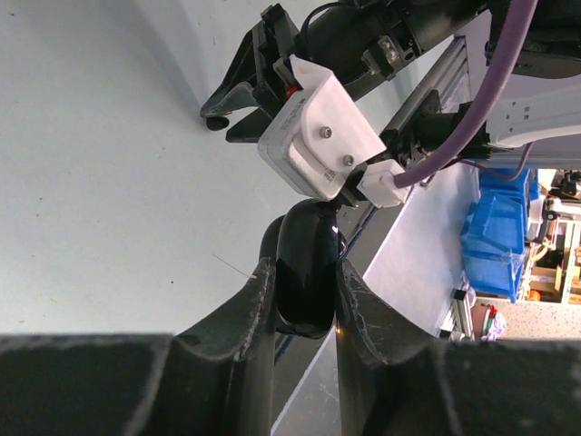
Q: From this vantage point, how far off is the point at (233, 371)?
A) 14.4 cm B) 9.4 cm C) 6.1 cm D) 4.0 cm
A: C)
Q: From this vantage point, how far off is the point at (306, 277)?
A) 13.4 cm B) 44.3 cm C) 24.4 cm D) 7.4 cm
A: A)
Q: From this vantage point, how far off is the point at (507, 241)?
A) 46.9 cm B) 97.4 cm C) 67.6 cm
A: B)
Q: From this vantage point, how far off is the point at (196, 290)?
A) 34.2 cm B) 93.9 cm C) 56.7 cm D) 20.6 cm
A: A)
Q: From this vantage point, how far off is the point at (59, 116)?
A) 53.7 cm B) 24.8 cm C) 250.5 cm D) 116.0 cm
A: B)
